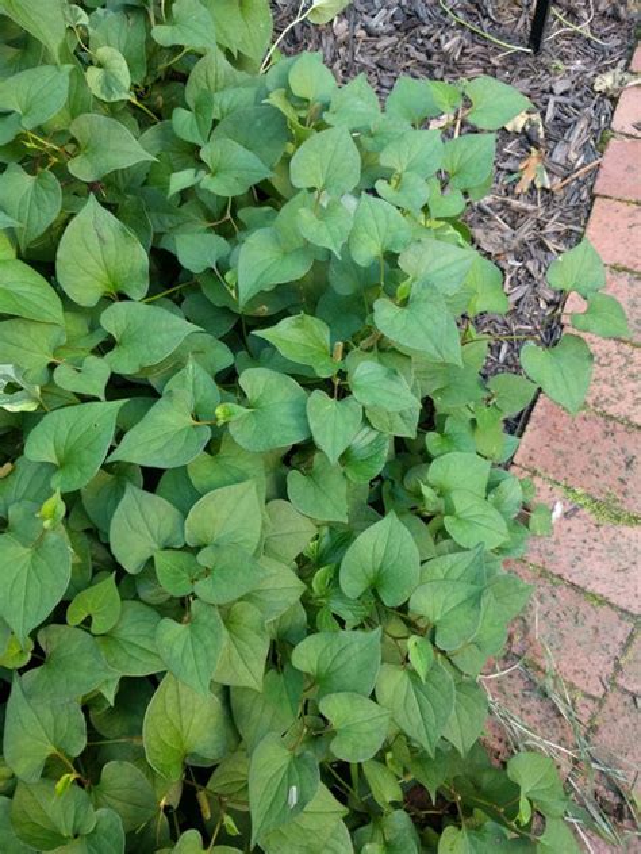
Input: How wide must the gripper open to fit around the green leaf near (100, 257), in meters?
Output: 0.065
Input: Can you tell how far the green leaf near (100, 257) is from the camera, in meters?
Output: 0.914
